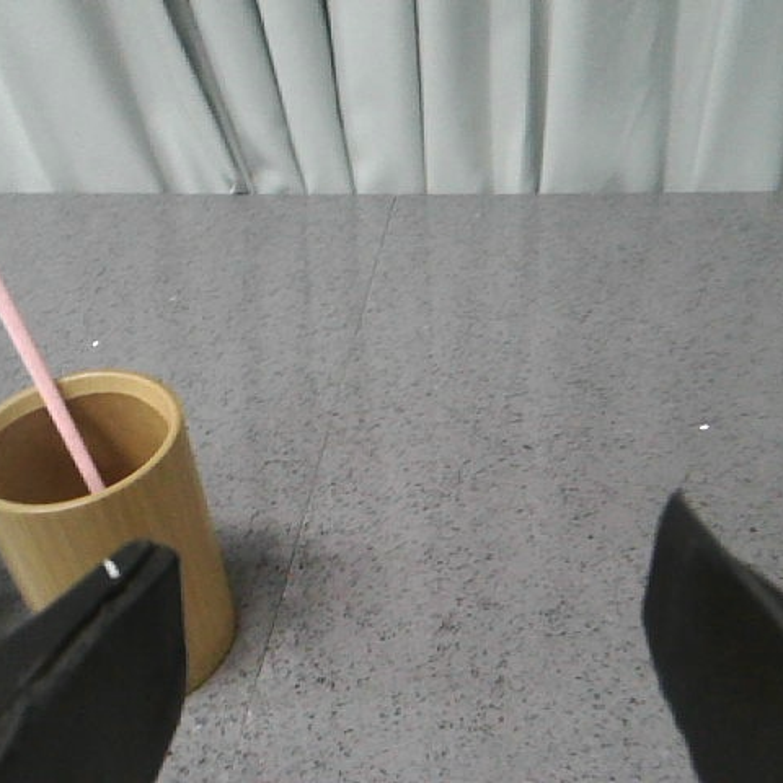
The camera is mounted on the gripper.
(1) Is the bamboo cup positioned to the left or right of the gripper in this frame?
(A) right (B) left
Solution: (B)
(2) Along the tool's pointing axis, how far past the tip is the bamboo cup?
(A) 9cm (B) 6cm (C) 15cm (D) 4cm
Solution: (C)
